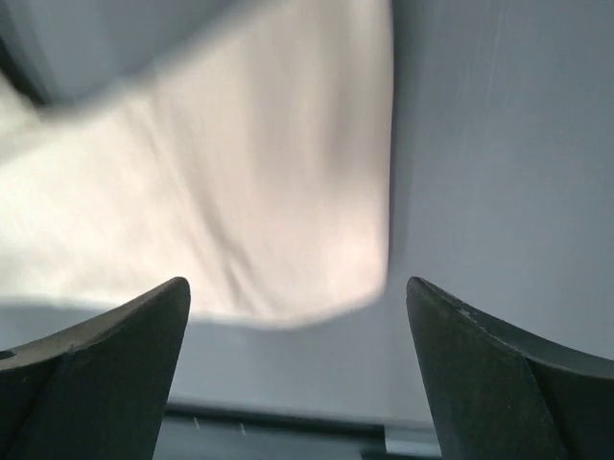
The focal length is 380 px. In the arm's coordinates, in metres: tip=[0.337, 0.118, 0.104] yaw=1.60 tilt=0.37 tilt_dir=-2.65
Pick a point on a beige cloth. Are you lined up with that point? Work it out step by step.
Beige cloth: at (231, 172)
Going straight down, the gripper lands at: (324, 192)
Gap right in the picture ≈ -0.056 m
Gap up in the picture ≈ 0.009 m
Picture right, in the arm's axes = (cos(yaw), sin(yaw)) = (cos(1.60), sin(1.60)) = (-0.029, 1.000)
Picture up, in the arm's axes = (-sin(yaw), cos(yaw)) = (-1.000, -0.029)
Move = gap right × picture right + gap up × picture up = -0.056 × (-0.029, 1.000) + 0.009 × (-1.000, -0.029) = (-0.007, -0.056) m
New position = tip + move = (0.337, 0.118) + (-0.007, -0.056) = (0.330, 0.062) m
Distance to move = √((-0.007)² + (-0.056)²) = 0.056 m
Lined up (within 0.02 m)? 0.056 ≥ 0.02, so no
